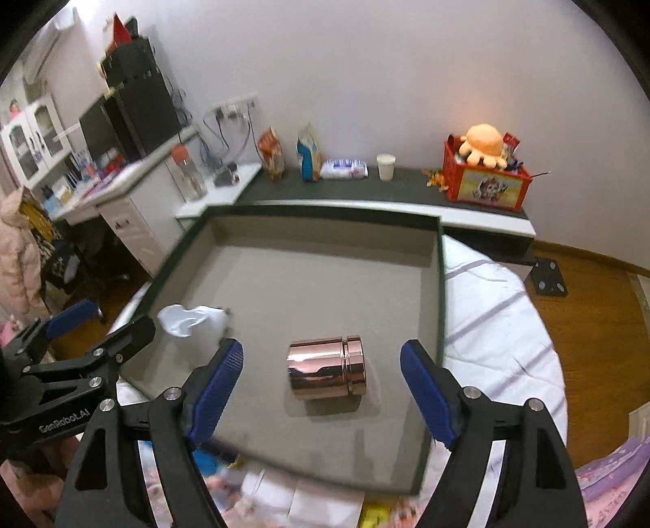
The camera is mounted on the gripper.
In reality, the rose-gold metal canister is 52 millimetres wide.
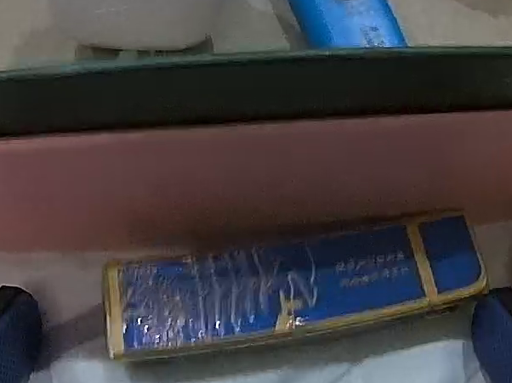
In reality, the shiny blue rectangular tin is 21 millimetres wide.
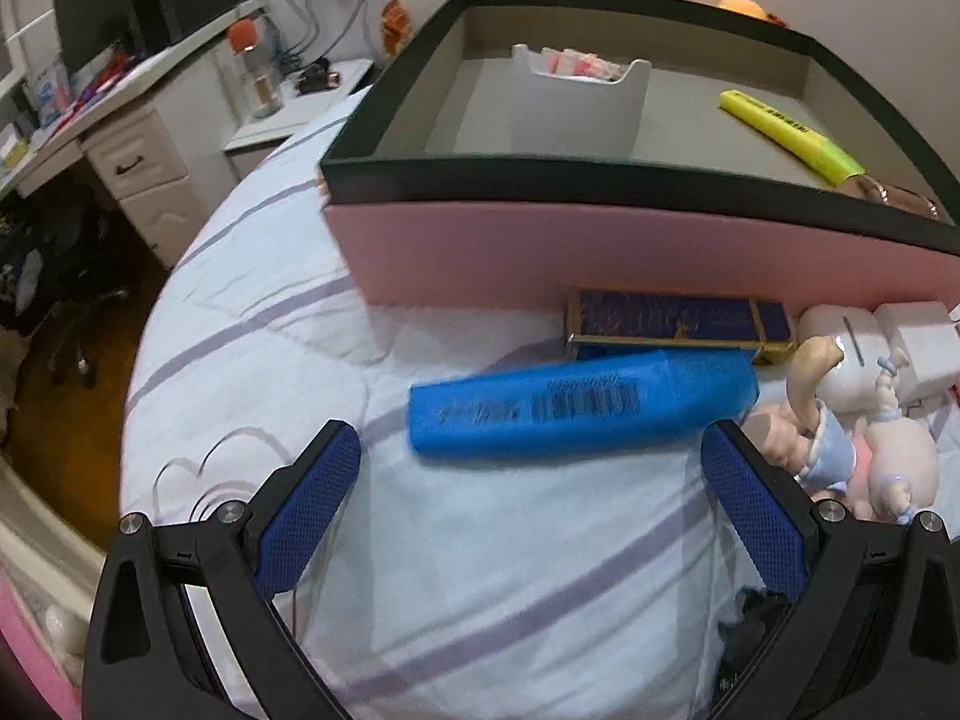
In reality, the blue case is 27 millimetres wide.
